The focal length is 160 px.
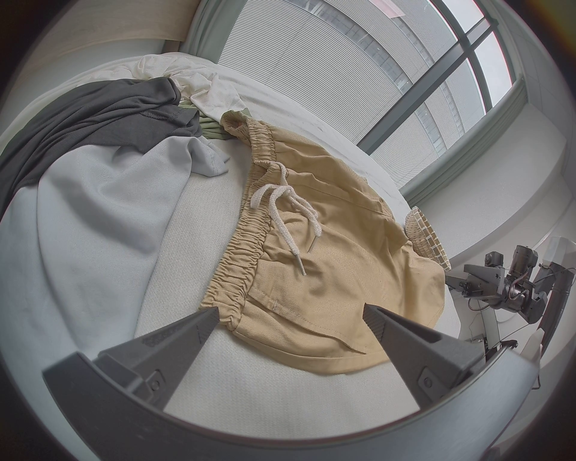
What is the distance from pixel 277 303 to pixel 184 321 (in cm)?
7.2

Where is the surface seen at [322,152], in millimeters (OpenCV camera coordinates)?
(50, -109, 201)

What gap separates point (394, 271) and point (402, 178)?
167.9 cm

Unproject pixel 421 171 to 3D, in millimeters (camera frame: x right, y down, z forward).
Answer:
(1474, -649, 1314)

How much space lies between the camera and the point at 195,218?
0.421 feet

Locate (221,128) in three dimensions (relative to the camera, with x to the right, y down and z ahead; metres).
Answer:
(-0.104, -0.162, 0.208)

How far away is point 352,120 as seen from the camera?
1.067 metres

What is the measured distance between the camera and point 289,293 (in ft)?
0.410

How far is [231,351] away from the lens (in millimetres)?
88

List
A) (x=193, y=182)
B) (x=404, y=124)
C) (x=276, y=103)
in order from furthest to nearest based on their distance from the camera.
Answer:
1. (x=404, y=124)
2. (x=276, y=103)
3. (x=193, y=182)

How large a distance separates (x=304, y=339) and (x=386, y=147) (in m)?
1.600

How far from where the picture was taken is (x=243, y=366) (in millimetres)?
85

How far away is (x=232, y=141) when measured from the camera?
0.718ft

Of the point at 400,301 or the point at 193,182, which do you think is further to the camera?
the point at 400,301

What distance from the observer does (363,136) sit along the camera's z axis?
3.893 ft

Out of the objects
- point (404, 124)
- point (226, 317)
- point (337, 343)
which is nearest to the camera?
point (226, 317)

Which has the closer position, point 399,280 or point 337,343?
point 337,343

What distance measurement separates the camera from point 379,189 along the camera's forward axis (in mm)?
583

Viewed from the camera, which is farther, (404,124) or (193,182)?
(404,124)

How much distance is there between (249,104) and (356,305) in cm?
49.3

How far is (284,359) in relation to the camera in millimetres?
98

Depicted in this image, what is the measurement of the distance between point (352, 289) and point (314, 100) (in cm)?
128.2

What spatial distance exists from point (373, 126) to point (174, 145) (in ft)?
5.132
